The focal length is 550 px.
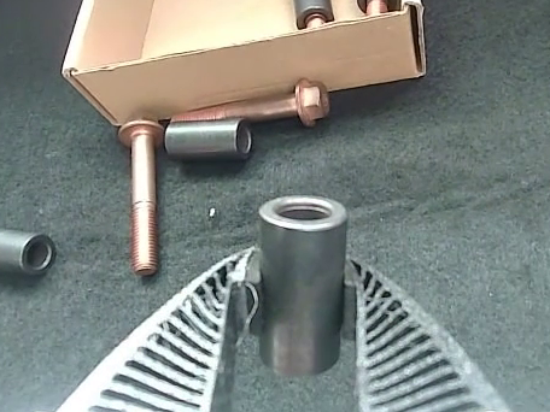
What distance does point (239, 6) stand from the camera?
0.923ft

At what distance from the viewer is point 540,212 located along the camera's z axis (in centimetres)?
18.8

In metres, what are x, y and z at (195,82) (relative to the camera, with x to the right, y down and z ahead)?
(-0.033, -0.052, 0.233)

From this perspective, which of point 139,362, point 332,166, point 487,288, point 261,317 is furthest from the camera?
point 332,166

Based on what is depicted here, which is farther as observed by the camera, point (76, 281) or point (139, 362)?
point (76, 281)

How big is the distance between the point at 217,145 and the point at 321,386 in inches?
4.05

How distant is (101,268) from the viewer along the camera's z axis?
0.791 ft

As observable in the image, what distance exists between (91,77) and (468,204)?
163 mm

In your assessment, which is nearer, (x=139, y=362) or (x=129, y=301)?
(x=139, y=362)

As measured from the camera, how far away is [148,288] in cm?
23.0

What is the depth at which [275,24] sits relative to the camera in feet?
0.875

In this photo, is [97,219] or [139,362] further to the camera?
[97,219]

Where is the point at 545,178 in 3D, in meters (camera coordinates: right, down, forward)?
(0.098, -0.010, 0.193)

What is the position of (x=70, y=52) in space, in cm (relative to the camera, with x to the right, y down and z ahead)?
(-8.7, -6.6, 23.8)

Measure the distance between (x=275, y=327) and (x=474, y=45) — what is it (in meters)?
0.168

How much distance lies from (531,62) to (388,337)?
0.166 m

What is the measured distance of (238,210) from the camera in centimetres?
23.1

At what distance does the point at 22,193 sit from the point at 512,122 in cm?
22.4

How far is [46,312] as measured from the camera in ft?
0.790

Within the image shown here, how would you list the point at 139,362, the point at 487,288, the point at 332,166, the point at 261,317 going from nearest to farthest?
1. the point at 139,362
2. the point at 261,317
3. the point at 487,288
4. the point at 332,166

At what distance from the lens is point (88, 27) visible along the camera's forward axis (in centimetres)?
24.6

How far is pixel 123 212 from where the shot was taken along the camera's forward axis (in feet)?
0.818

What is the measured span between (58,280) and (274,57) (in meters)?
0.133
